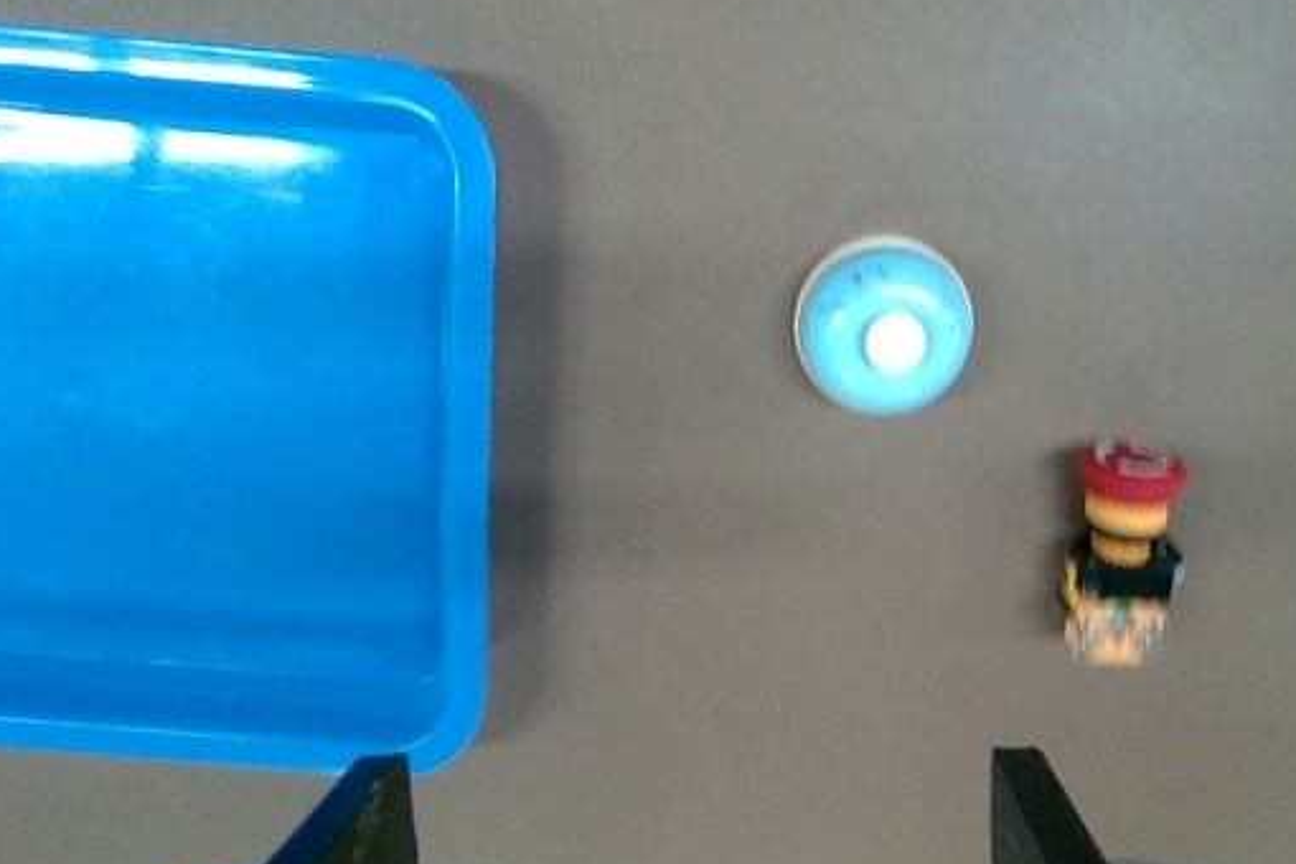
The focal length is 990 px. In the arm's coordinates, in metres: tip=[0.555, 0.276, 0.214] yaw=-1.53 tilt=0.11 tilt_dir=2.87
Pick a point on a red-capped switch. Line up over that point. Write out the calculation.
Red-capped switch: at (1121, 550)
Spot straight below the gripper: (750, 443)
Gap right in the image ≈ 0.136 m
Gap up in the image ≈ -0.036 m
Image right, in the arm's axes = (cos(yaw), sin(yaw)) = (cos(-1.53), sin(-1.53)) = (0.041, -0.999)
Image up, in the arm's axes = (-sin(yaw), cos(yaw)) = (0.999, 0.041)
Move = gap right · image right + gap up · image up = 0.136 · (0.041, -0.999) + (-0.036) · (0.999, 0.041) = (-0.030, -0.137) m
Target = tip + move = (0.555, 0.276) + (-0.030, -0.137) = (0.525, 0.139) m
Length of the move = √((-0.030)² + (-0.137)²) = 0.140 m
Lined up before the move (within 0.02 m)? 0.140 ≥ 0.02, so no
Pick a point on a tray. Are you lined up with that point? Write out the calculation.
Tray: at (176, 407)
Spot straight below the gripper: (750, 443)
Gap right in the image ≈ -0.217 m
Gap up in the image ≈ 0.017 m
Image right, in the arm's axes = (cos(yaw), sin(yaw)) = (cos(-1.53), sin(-1.53)) = (0.041, -0.999)
Image up, in the arm's axes = (-sin(yaw), cos(yaw)) = (0.999, 0.041)
Move = gap right · image right + gap up · image up = -0.217 · (0.041, -0.999) + 0.017 · (0.999, 0.041) = (0.008, 0.217) m
Target = tip + move = (0.555, 0.276) + (0.008, 0.217) = (0.563, 0.493) m
Length of the move = √(0.008² + 0.217²) = 0.217 m
Lined up (within 0.02 m)? 0.217 ≥ 0.02, so no
